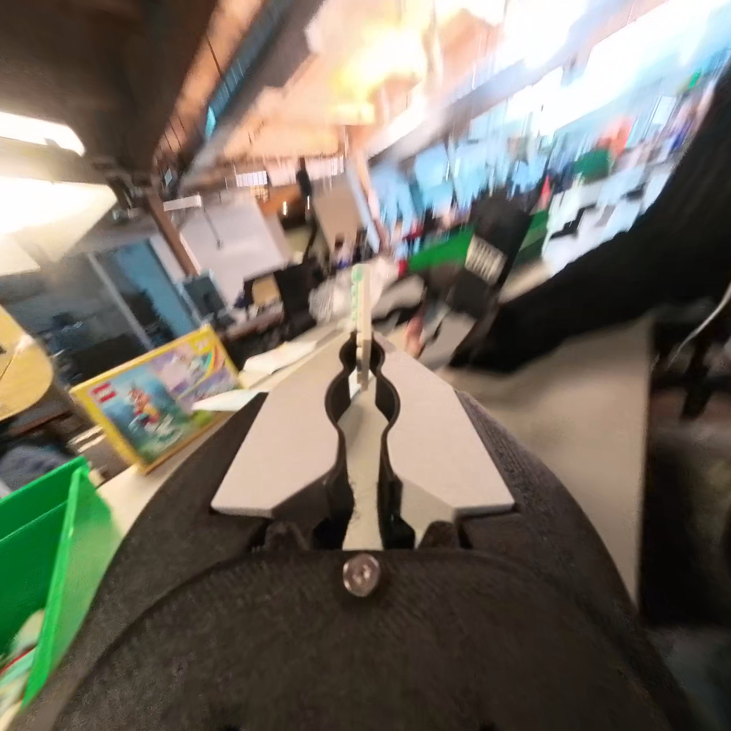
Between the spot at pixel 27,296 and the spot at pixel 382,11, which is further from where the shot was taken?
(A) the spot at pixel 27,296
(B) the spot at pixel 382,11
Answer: (A)
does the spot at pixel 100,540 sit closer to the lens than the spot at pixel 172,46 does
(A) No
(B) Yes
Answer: (B)
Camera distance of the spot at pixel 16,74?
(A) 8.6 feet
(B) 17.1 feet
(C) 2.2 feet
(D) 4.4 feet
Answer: (A)
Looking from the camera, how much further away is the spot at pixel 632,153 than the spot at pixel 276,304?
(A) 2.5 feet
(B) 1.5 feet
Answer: (A)
